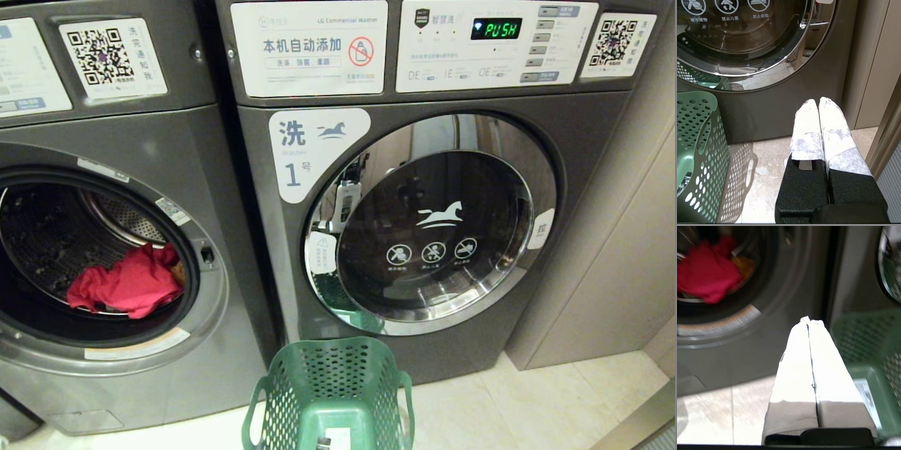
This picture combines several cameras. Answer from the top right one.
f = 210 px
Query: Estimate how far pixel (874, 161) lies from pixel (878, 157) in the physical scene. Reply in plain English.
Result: About 1.8 centimetres apart.
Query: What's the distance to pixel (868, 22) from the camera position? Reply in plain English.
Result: Maybe 57.5 centimetres.
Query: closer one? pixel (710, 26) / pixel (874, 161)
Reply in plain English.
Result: The nearer one is pixel (874, 161).
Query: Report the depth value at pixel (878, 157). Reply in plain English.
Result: Roughly 44.2 centimetres from the viewpoint.
